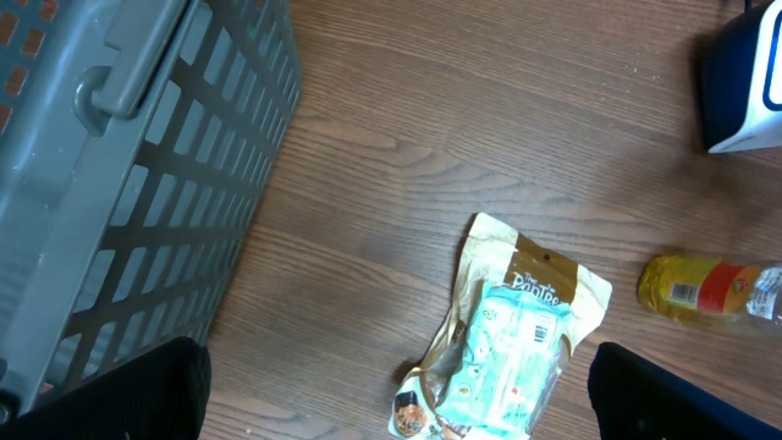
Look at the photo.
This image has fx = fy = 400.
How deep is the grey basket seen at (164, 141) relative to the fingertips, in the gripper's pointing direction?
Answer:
102 mm
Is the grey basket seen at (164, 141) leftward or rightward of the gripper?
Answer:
Left
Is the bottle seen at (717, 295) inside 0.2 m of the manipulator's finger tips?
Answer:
Nope
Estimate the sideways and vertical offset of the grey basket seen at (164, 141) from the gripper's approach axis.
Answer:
Left by 101 mm / up by 27 mm
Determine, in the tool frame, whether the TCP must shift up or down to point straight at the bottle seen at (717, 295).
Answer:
Down
